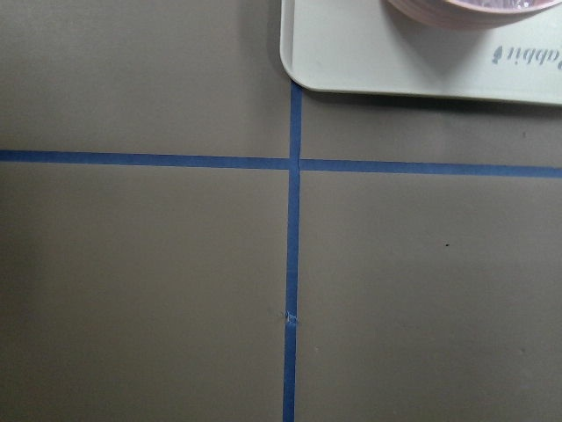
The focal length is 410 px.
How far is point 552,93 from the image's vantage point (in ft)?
1.197

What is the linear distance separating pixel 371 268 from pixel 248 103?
180 millimetres

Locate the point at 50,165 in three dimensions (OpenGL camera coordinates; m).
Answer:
(-0.198, 0.041, -0.350)

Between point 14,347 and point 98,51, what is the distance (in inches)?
10.37

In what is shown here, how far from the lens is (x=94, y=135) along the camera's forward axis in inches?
13.86

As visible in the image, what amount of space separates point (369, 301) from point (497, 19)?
23.4 centimetres

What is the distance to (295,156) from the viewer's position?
1.175ft

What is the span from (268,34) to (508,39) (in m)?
0.215

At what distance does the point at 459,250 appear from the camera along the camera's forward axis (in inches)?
14.25

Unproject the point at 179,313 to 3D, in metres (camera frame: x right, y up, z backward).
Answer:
(-0.087, -0.086, -0.351)

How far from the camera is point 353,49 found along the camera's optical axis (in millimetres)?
358

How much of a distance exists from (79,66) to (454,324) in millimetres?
398

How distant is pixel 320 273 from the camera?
0.357m

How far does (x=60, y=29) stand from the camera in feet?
1.158

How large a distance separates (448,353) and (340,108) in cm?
23.6

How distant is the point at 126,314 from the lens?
34.9cm

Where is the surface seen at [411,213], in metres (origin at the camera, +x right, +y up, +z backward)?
(0.115, 0.000, -0.361)

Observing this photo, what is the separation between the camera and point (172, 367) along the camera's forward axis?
0.350m
